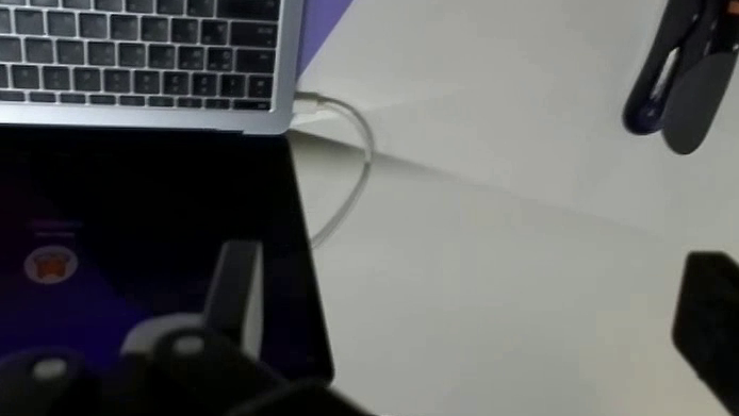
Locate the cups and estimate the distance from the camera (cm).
not in view
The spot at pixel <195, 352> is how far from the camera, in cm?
about 11.3 centimetres
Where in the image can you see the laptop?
<47, 25>
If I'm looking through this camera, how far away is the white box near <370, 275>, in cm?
not in view
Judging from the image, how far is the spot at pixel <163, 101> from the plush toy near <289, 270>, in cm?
can't see any plush toy
